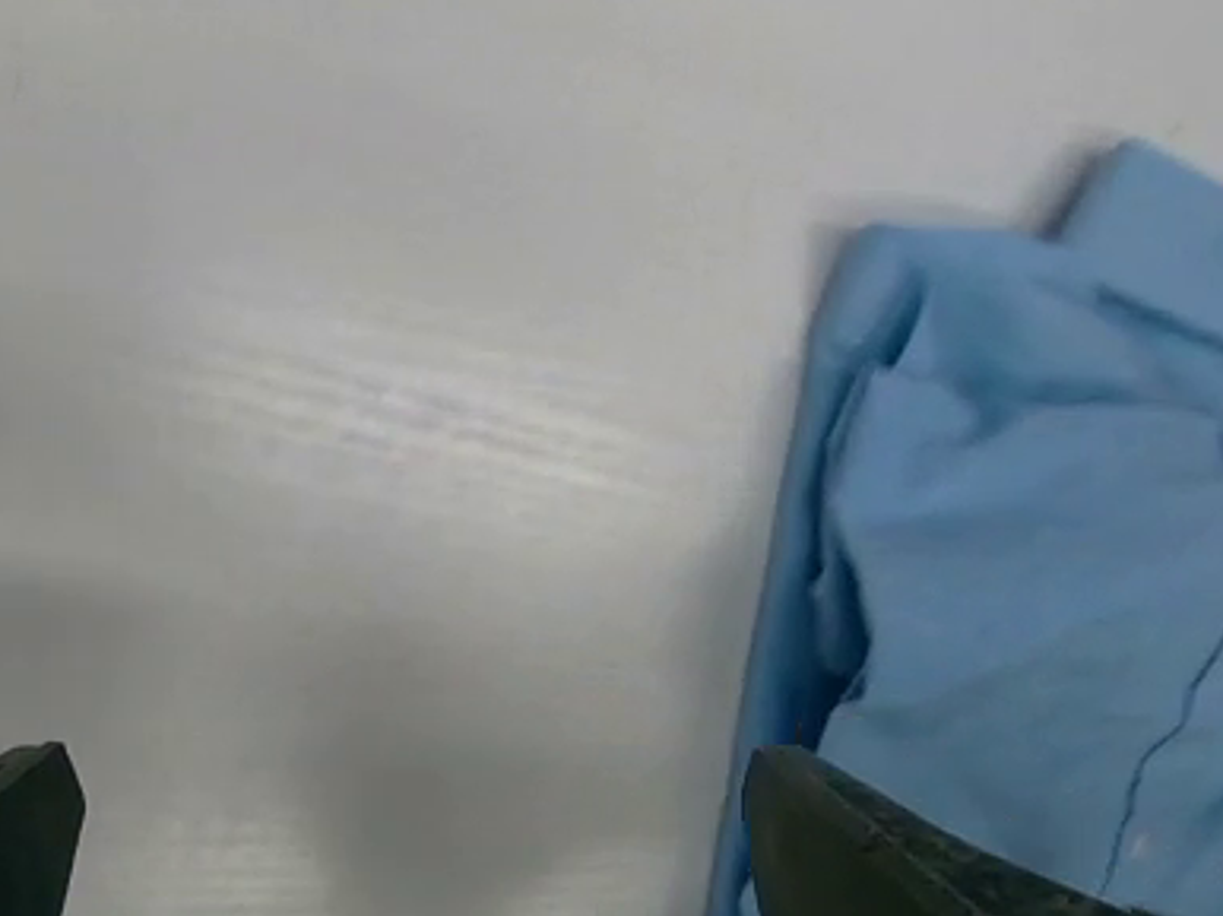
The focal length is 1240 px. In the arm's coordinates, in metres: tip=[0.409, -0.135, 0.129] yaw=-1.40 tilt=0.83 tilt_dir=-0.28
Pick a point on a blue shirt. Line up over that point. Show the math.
Blue shirt: pixel (1040, 603)
Going straight down, the gripper lands at: (174, 632)
Offset right in the image ≈ 0.212 m
Offset up in the image ≈ -0.003 m
Image right, in the arm's axes = (cos(yaw), sin(yaw)) = (cos(-1.40), sin(-1.40)) = (0.170, -0.985)
Image up, in the arm's axes = (-sin(yaw), cos(yaw)) = (0.985, 0.170)
Move = offset right × image right + offset up × image up = 0.212 × (0.170, -0.985) + (-0.003) × (0.985, 0.170) = (0.033, -0.209) m
Target = tip + move = (0.409, -0.135) + (0.033, -0.209) = (0.442, -0.344) m
Length of the move = √(0.033² + (-0.209)²) = 0.212 m
Lined up before the move (within 0.02 m)? 0.212 ≥ 0.02, so no
